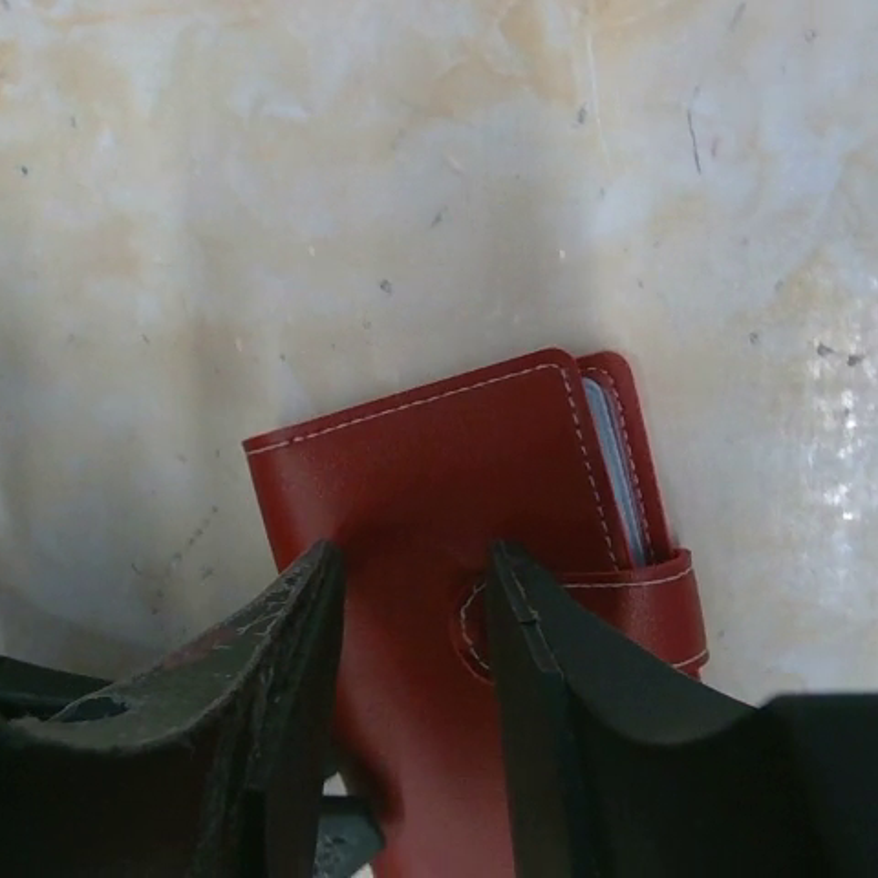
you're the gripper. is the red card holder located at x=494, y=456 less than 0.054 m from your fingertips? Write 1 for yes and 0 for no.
1
